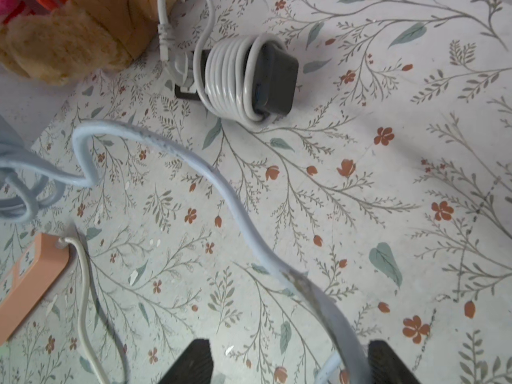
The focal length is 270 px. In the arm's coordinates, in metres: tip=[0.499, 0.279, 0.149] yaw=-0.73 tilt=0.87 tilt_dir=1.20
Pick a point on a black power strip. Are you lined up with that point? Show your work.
Black power strip: pixel (278, 82)
Where the gripper would land if lowered straight down: (355, 329)
Offset right in the image: about -0.041 m
Offset up in the image: about 0.182 m
Image right, in the arm's axes = (cos(yaw), sin(yaw)) = (cos(-0.73), sin(-0.73)) = (0.745, -0.667)
Image up, in the arm's axes = (-sin(yaw), cos(yaw)) = (0.667, 0.745)
Move = offset right * image right + offset up * image up = -0.041 * (0.745, -0.667) + 0.182 * (0.667, 0.745) = (0.091, 0.163) m
Target = tip + move = (0.499, 0.279) + (0.091, 0.163) = (0.590, 0.442) m
Distance to move = sqrt(0.091^2 + 0.163^2) = 0.187 m
Lined up (within 0.02 m)? 0.187 >= 0.02, so no
